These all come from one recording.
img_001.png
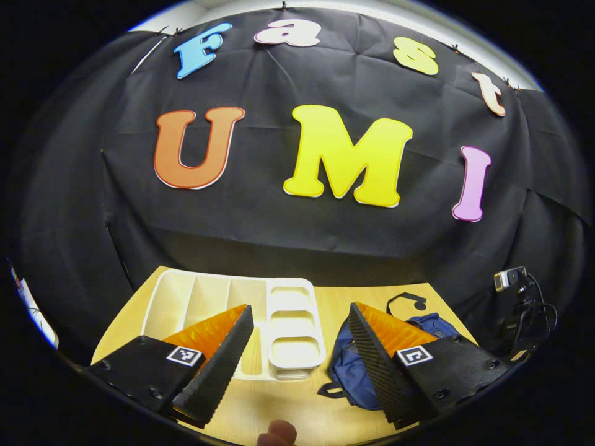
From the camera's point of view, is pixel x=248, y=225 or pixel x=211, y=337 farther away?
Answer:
pixel x=248, y=225
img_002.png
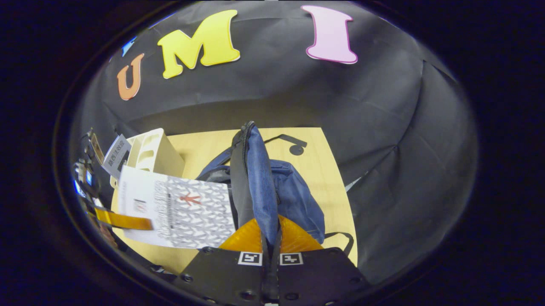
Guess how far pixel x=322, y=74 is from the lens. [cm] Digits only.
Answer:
34.9
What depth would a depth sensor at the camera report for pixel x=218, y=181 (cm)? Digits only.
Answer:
39.7
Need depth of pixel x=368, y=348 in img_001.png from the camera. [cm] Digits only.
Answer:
8.4
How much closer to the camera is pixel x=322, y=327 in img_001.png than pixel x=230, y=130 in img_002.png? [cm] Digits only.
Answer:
15.0
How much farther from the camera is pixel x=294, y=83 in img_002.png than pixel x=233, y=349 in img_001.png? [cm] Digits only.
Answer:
30.6
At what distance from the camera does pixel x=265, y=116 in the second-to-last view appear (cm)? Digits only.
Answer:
45.4
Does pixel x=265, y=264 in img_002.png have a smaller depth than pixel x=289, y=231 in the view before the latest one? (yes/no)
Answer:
Yes.
